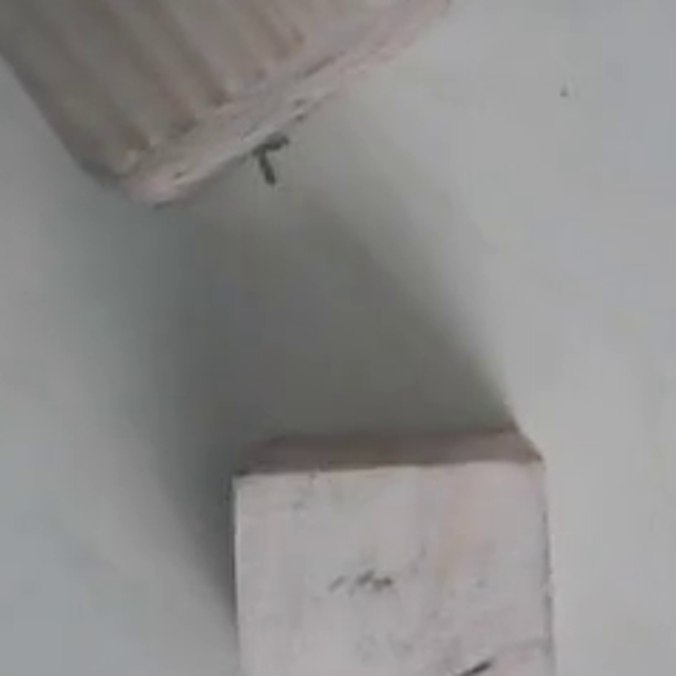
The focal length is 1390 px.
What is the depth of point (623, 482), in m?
0.21
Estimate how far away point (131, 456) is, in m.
0.21
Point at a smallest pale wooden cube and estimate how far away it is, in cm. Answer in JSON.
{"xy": [394, 555], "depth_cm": 16.8}
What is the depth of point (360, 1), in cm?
15.0
